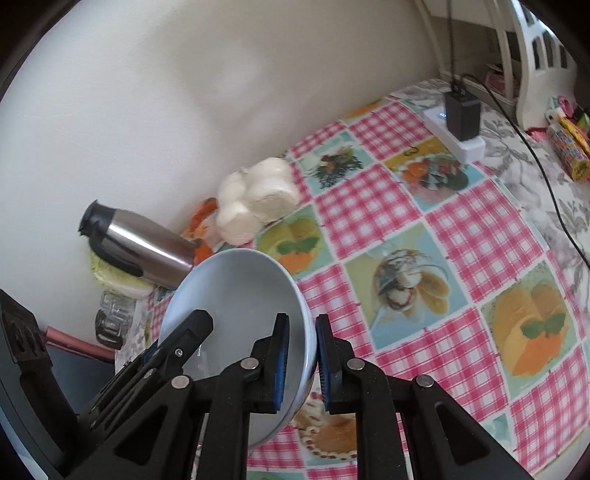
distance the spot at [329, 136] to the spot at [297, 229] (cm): 21
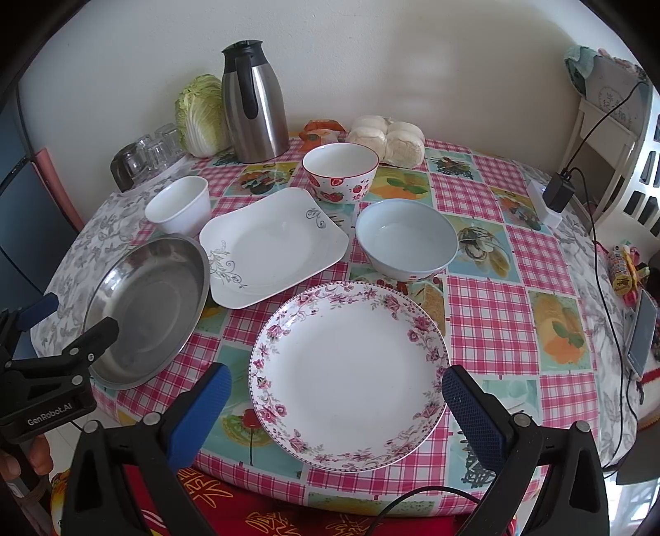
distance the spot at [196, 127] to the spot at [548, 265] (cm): 73
